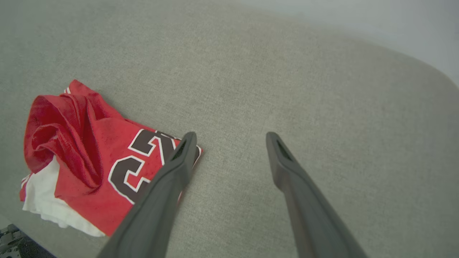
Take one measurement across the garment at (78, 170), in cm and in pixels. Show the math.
True span ≈ 16.8 cm
Endpoints: (50, 220), (114, 108)
Apparent span = √((114 − 50)² + (220 − 108)²) = 129 px
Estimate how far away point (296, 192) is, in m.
0.070
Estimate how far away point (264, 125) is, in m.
0.243
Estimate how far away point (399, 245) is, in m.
0.194
